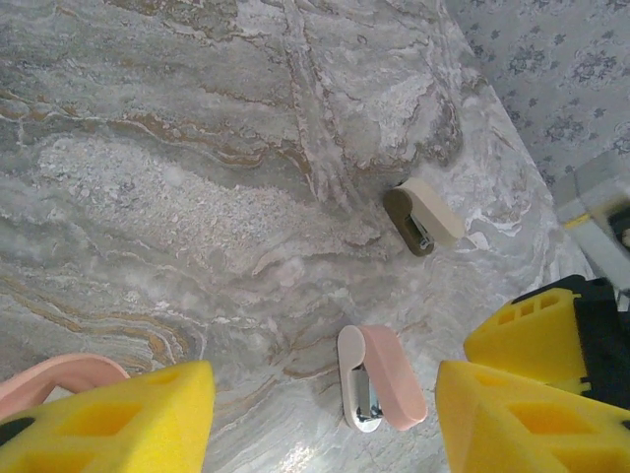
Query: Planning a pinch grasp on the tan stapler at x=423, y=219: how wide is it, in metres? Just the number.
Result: 0.043
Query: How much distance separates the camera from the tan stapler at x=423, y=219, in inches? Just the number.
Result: 12.2
